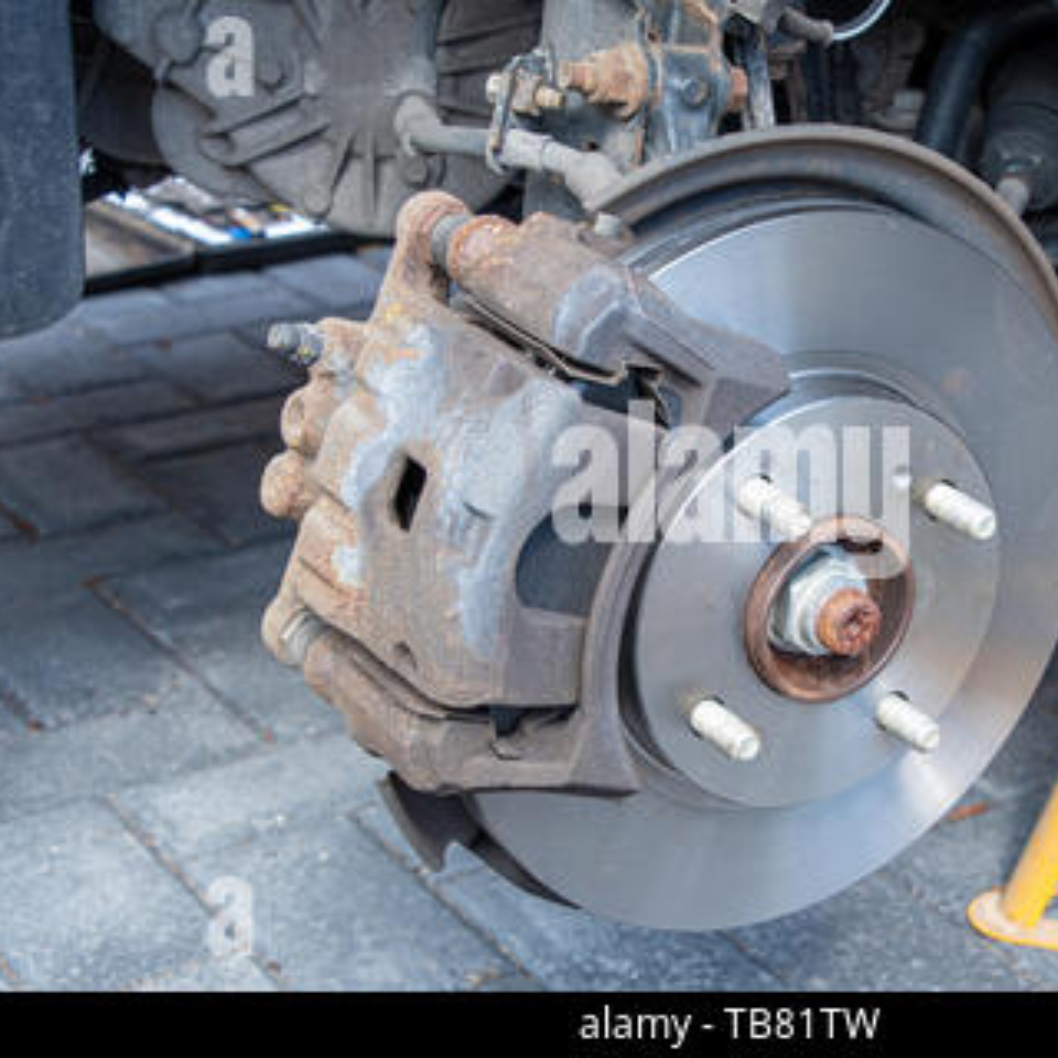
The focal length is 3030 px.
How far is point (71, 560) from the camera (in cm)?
171.8
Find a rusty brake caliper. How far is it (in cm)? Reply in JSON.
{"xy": [474, 490], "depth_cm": 94.1}
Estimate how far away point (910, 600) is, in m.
1.04
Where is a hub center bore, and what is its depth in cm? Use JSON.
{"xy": [828, 610], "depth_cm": 98.8}
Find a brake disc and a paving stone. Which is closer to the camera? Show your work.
Brake disc: at (967, 613), depth ≈ 106.6 cm
Paving stone: at (596, 943), depth ≈ 131.4 cm
Comparison: 106.6 < 131.4
Closer: brake disc
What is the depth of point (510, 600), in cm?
95.0
